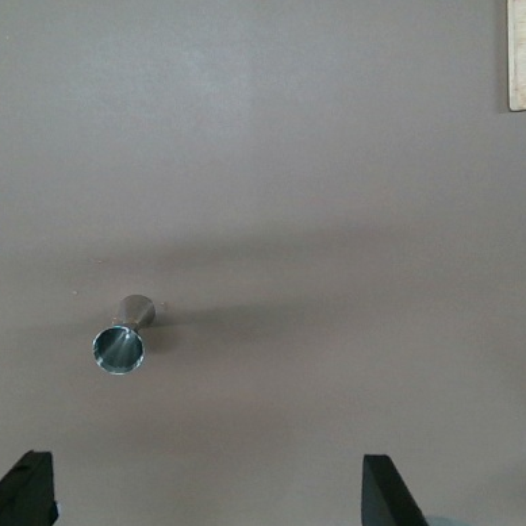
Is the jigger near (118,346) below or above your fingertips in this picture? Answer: In the picture, the jigger near (118,346) is above the fingertips.
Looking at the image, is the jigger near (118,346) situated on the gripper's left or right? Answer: Going by the photo, left.
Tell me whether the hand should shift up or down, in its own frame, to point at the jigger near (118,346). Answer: The gripper should go down.
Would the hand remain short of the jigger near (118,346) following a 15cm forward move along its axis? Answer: Yes
